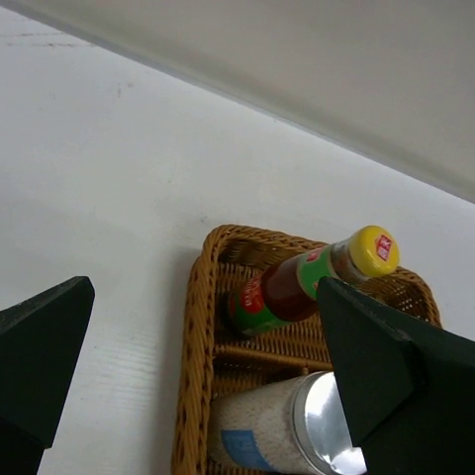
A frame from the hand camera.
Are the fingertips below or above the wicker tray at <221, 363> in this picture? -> above
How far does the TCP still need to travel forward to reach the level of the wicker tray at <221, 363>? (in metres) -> 0.057 m
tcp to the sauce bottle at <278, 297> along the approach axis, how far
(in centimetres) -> 8.0 cm
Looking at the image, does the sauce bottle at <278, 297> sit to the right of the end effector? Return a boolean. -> true
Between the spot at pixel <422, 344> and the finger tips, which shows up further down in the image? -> the spot at pixel <422, 344>
